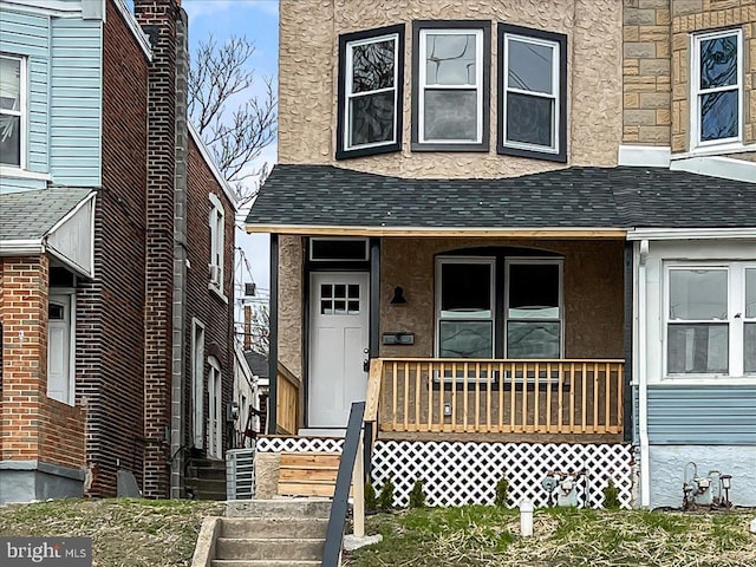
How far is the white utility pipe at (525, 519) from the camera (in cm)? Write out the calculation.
Edge pixels: (526, 498), (526, 537)
Actual span ≈ 34.9 cm
Span in the image = 537 − 498 = 39 px
Focal length ≈ 1560 px
Depth = focal length × actual span / span in the image = 1560 × 34.9 / 39 = 1396.0 cm
